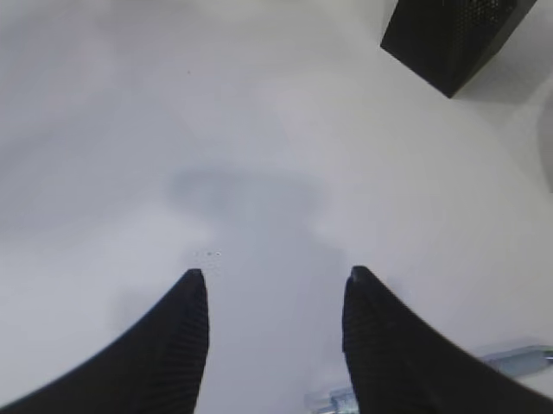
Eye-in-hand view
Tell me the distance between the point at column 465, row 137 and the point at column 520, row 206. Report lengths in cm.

6.1 cm

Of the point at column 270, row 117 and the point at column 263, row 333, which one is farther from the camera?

The point at column 270, row 117

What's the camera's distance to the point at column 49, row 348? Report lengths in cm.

22.2 cm

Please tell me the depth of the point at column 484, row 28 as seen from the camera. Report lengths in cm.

27.1 cm

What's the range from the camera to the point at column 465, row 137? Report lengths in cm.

31.3 cm

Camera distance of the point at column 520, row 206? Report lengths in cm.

29.0 cm

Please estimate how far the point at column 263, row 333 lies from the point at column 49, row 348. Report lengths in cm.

11.1 cm

